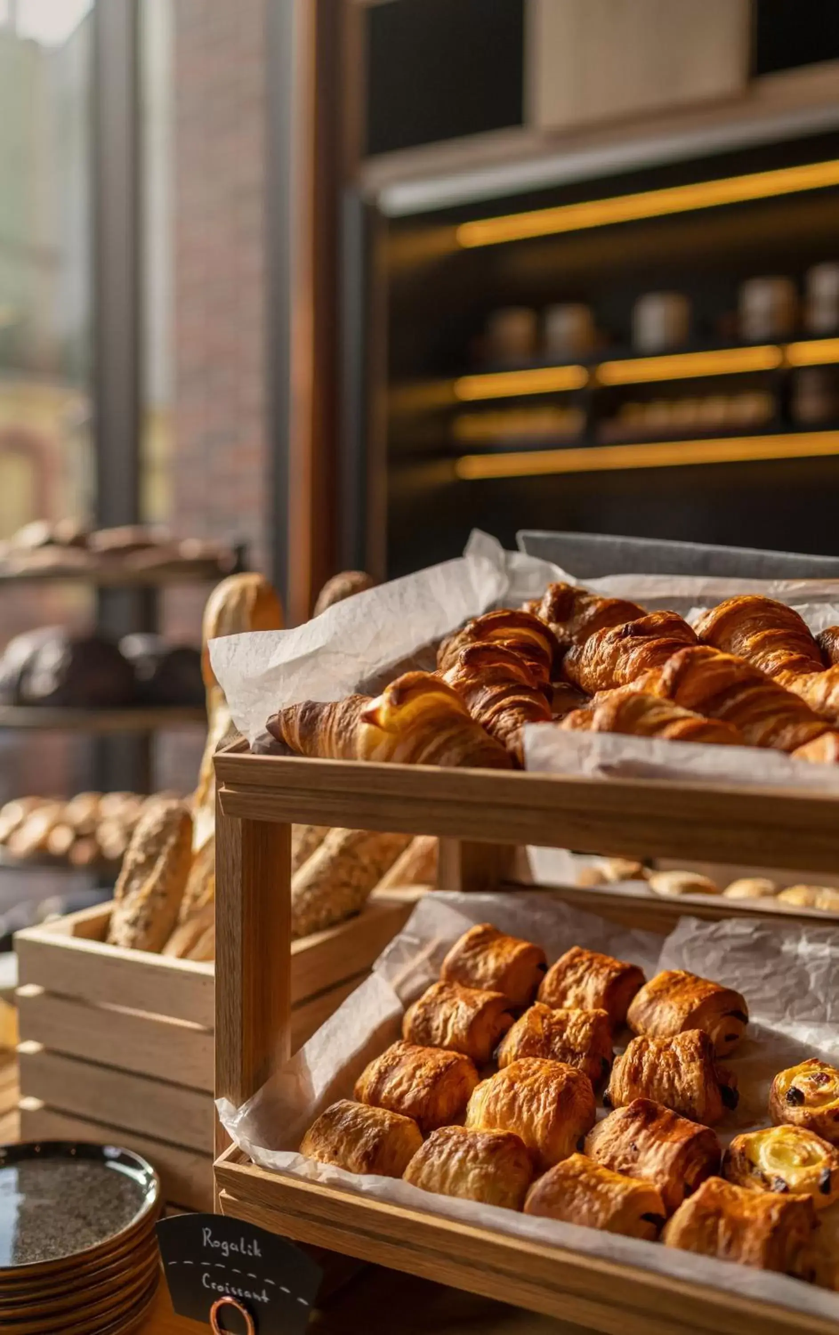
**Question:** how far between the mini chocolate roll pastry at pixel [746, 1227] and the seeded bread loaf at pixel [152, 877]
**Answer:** approx 23.2 in

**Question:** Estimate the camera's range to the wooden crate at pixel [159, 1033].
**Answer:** About 53.5 in.

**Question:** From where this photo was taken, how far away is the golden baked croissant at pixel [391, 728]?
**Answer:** Estimated at 43.0 in.

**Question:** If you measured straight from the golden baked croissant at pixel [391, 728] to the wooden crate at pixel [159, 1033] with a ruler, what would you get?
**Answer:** I get 15.9 in.

